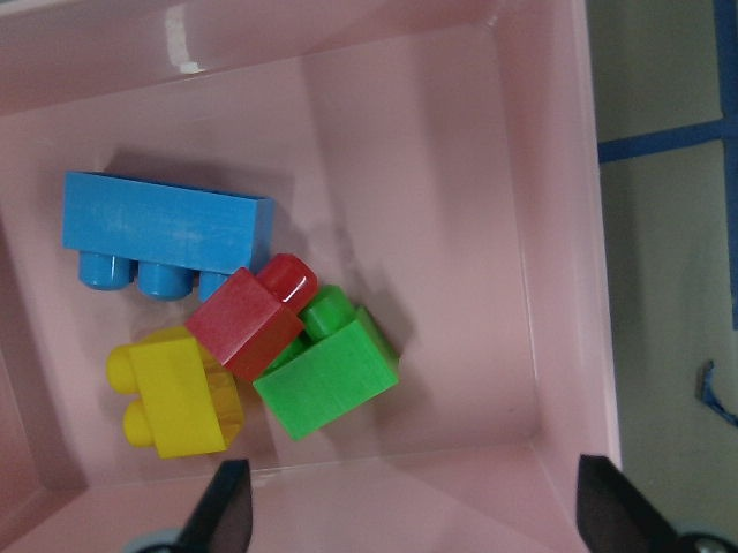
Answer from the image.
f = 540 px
Input: How long is a straight line from the fingertips to the blue brick at column 173, row 230 in inches? Leave out the unit.
Output: 6.4
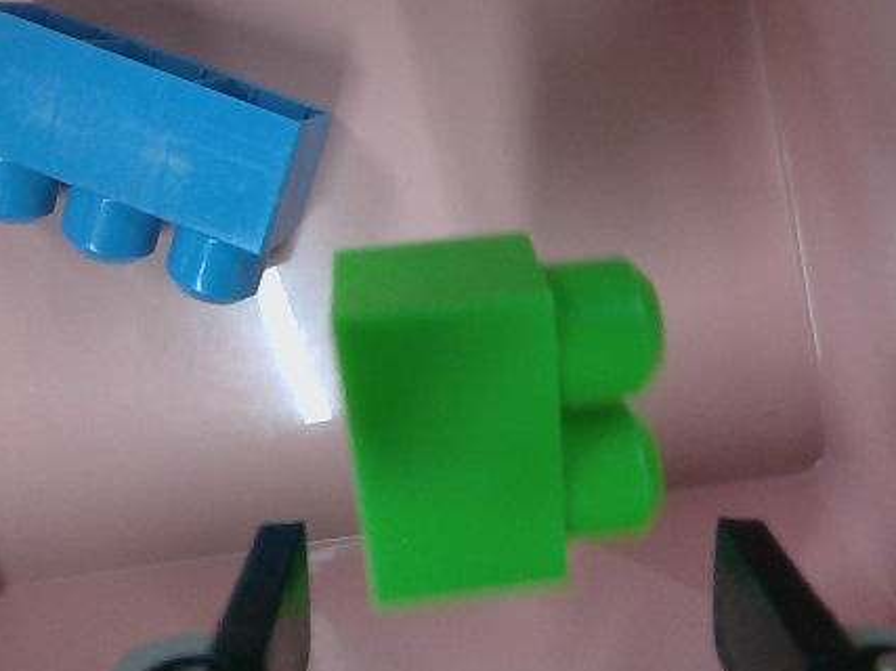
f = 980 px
Input: How long is a straight line from the fingertips to the blue brick at column 154, row 141 in inches? Leave out the unit.
Output: 5.9
